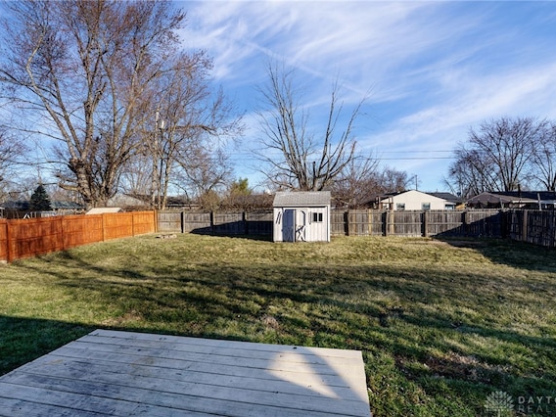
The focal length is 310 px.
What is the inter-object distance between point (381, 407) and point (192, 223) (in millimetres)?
19114

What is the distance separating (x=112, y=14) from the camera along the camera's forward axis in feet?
60.3

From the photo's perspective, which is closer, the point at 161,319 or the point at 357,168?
the point at 161,319

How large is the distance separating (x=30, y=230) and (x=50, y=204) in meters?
29.5

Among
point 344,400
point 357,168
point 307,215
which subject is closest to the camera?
point 344,400

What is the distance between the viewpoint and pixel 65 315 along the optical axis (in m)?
4.56

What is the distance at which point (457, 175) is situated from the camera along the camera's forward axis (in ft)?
156

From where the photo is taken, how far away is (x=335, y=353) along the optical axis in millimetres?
2391

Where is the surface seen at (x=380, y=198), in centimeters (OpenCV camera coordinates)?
(1094, -108, 3327)

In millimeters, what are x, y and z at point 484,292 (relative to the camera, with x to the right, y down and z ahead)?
(3845, 1564, 5794)

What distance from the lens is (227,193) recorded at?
29518mm

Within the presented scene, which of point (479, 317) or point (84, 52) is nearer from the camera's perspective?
point (479, 317)

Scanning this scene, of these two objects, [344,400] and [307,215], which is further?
[307,215]

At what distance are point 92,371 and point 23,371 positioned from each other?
1.50ft

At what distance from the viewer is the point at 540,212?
41.6 feet

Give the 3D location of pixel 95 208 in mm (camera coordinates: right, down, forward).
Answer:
(-10903, 39, 18730)

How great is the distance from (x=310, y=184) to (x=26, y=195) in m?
32.2

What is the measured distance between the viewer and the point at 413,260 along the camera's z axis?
981 centimetres

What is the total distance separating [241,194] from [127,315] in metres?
27.7

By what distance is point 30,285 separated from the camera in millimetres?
6648

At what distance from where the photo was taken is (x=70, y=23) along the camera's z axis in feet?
57.9

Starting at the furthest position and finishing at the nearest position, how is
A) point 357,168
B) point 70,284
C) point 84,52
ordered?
point 357,168 > point 84,52 > point 70,284

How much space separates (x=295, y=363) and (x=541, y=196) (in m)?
36.1
